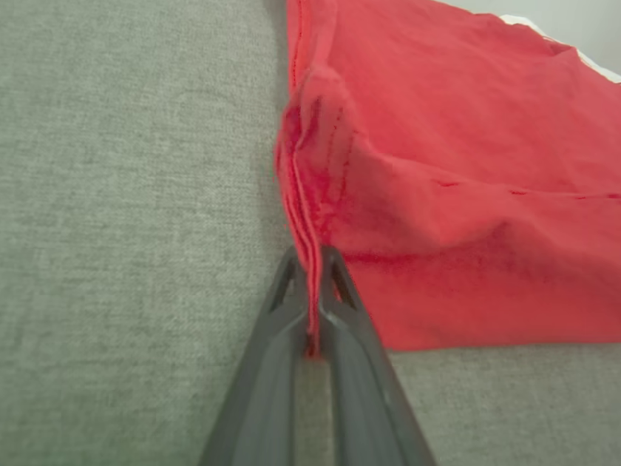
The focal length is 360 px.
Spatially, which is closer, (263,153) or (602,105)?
(263,153)

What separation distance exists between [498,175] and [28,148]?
0.184 m

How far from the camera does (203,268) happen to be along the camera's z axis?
0.099 m

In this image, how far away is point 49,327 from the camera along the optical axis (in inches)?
3.14

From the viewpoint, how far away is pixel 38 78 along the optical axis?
117 mm

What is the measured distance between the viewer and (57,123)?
11.0 centimetres

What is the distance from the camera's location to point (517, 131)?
19.1 centimetres

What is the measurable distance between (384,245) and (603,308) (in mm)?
98

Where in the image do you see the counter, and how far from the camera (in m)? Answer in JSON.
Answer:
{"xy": [10, 186], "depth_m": 0.094}

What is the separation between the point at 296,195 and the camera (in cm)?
11.6

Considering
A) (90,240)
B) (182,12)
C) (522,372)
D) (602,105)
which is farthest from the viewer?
(602,105)

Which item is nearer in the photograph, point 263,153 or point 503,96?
point 263,153

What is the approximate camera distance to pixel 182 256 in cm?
9.9

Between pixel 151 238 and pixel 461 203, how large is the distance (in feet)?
0.340

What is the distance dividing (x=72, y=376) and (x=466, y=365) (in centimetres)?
10.8

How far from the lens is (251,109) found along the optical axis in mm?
140

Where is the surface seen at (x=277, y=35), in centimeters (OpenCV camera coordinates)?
(-1.7, -10.1, 18.4)

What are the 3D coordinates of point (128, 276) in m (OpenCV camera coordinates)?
(-0.047, 0.011, 0.091)
